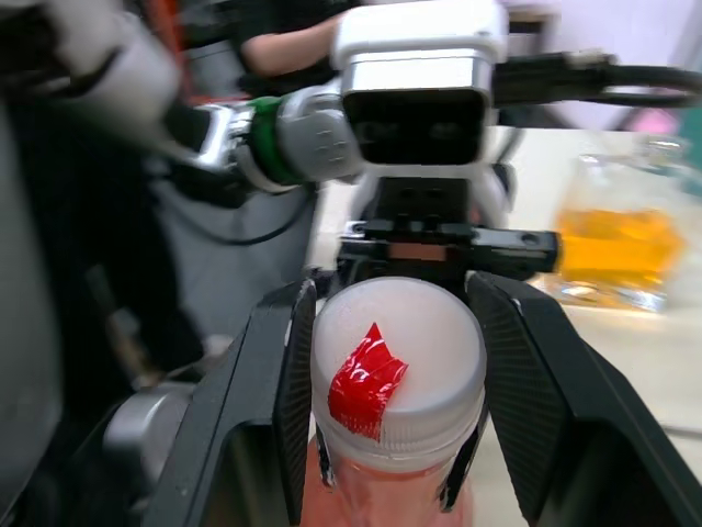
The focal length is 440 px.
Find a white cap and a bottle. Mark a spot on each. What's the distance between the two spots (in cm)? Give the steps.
White cap: at (430, 329), depth: about 8.8 cm
Bottle: at (396, 414), depth: about 7.5 cm
Offset across the image: about 1.5 cm
Depth offset = 8.8 - 7.5 = 1.3 cm
Distance = sqrt(offset across the image^2 + depth offset^2) = sqrt(1.5^2 + 1.3^2) = 2.0 cm
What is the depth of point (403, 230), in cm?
14.3
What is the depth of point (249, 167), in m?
0.293
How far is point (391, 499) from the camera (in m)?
0.097
